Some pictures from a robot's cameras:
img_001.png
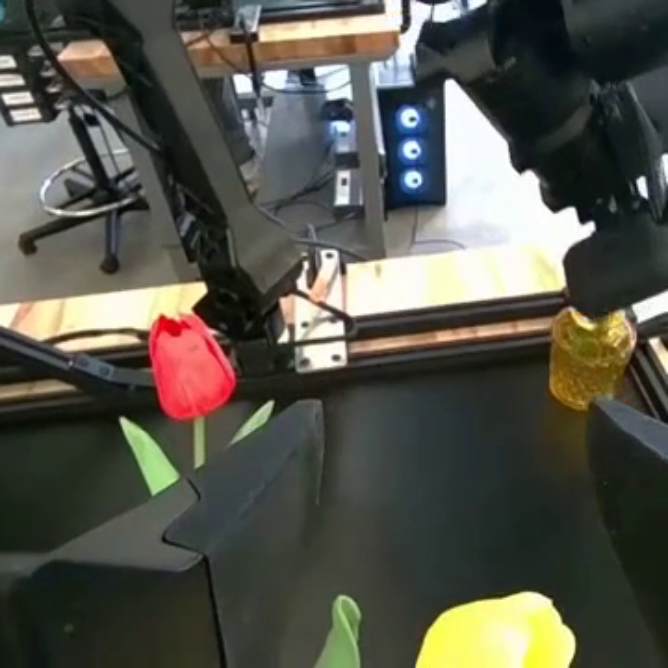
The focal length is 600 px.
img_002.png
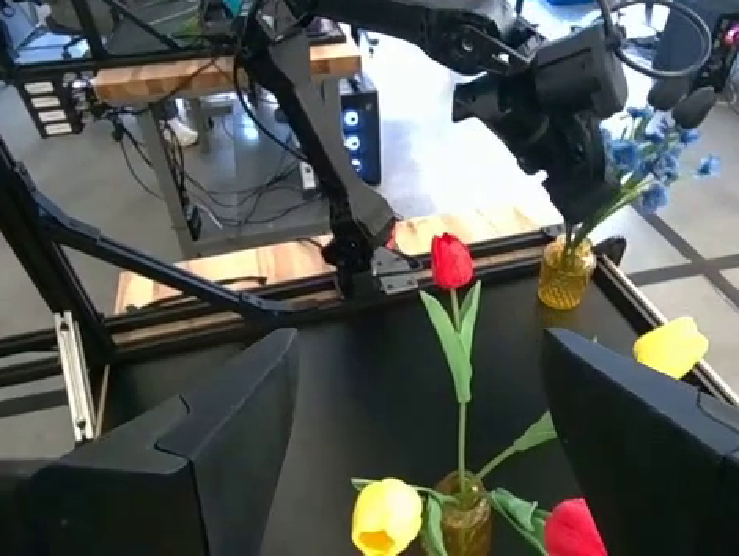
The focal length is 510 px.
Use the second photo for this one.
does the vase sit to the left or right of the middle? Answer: Right.
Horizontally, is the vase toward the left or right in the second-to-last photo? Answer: Right.
